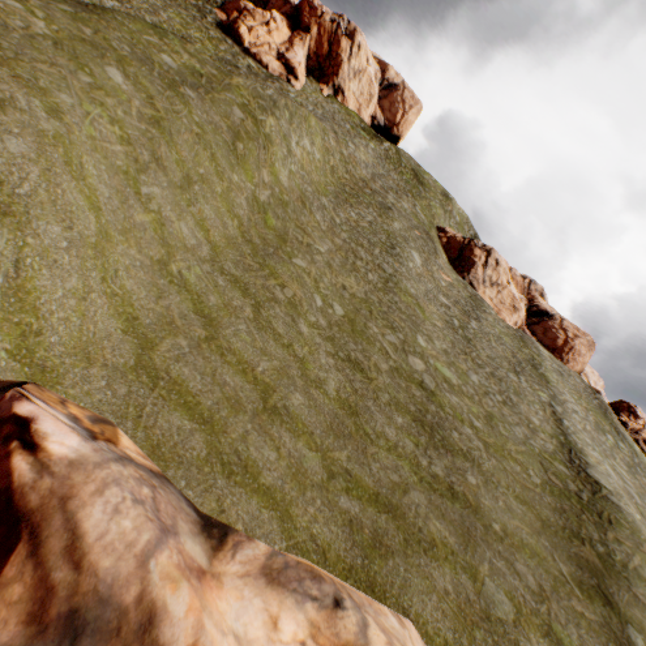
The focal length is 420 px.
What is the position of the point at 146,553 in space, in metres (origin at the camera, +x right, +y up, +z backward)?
(-2.23, -2.95, -5.46)

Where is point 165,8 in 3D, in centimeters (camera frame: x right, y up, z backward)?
(-1754, 3522, -4747)

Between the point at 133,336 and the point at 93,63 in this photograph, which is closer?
the point at 133,336

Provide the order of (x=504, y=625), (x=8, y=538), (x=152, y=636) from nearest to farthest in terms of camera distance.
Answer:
1. (x=8, y=538)
2. (x=152, y=636)
3. (x=504, y=625)

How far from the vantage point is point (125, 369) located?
1097 centimetres

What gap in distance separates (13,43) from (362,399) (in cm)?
1767

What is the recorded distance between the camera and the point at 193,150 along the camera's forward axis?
20.3 meters

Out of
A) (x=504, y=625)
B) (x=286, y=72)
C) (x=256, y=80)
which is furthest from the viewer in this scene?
(x=286, y=72)

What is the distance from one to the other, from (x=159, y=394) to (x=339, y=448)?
662cm

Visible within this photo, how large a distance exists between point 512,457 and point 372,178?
131 ft

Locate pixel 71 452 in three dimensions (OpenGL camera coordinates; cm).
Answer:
(-325, -168, -560)

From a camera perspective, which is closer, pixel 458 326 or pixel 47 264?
pixel 47 264

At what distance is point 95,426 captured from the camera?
719 cm

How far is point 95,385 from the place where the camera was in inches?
396

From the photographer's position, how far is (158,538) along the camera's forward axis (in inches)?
227

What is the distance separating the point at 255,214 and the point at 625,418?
1944 inches

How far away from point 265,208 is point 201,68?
10.3m

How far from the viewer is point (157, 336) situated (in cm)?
1266

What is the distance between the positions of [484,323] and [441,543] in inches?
1192

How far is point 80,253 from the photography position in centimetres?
1097

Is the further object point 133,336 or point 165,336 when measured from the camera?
point 165,336

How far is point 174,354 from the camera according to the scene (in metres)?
12.7

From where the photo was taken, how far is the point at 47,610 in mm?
4520
